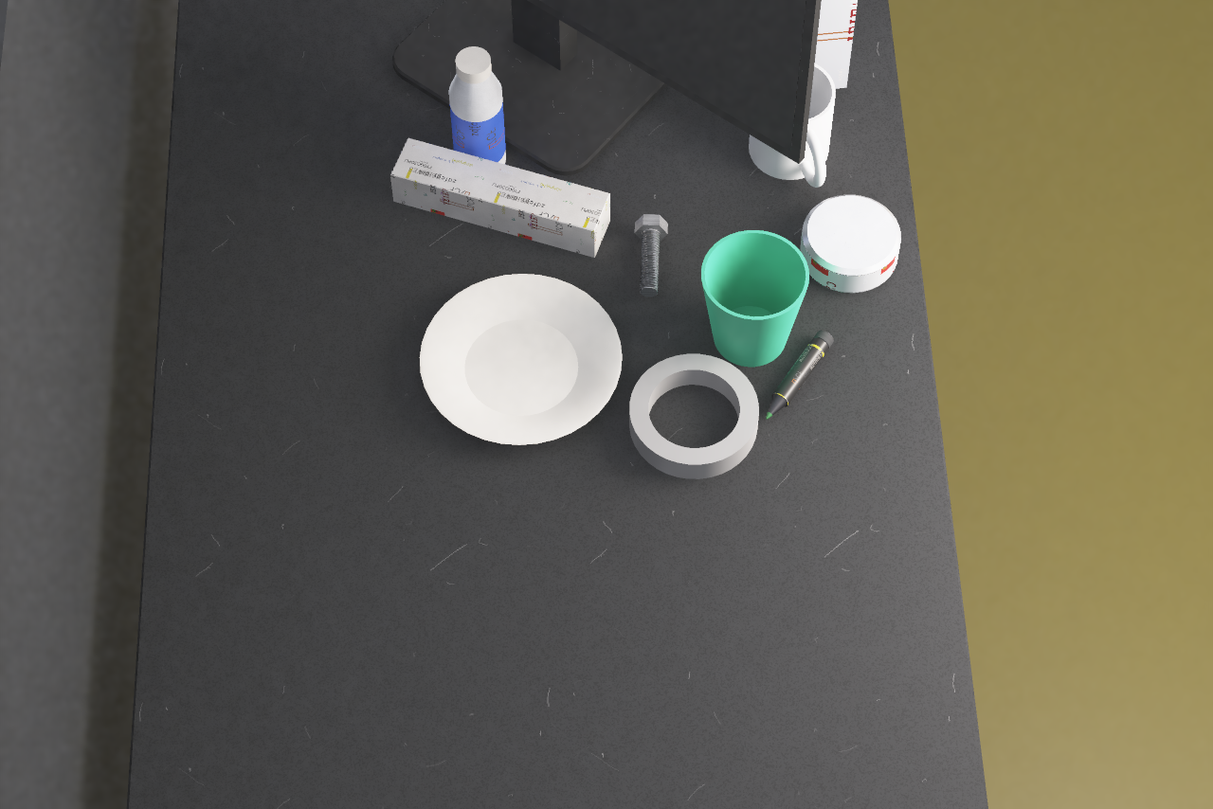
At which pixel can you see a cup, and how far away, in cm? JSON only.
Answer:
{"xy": [753, 290], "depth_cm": 215.7}

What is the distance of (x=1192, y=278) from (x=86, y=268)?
5.022 ft

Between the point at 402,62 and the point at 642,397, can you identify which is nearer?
the point at 642,397

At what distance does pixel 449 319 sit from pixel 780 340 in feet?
0.924

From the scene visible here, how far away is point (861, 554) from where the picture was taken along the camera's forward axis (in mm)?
2052

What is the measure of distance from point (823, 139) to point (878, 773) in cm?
58.0

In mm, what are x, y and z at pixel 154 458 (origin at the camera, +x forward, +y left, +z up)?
(2100, 375, -44)

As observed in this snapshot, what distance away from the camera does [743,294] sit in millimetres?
2160

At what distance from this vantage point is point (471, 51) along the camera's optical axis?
2.147 meters

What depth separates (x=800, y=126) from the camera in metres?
2.094

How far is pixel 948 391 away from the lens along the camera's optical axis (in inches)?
118.10

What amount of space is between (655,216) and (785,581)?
35.8 cm

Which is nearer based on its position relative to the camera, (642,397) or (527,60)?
(642,397)

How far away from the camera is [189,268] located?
7.214 ft

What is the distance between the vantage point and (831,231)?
2175 mm

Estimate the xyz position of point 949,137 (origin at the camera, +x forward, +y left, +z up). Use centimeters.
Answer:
(319.4, -43.2, 33.7)

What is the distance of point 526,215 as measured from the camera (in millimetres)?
2183

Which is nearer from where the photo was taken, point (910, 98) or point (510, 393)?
point (510, 393)

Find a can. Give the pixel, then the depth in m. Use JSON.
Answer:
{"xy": [850, 243], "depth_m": 2.168}
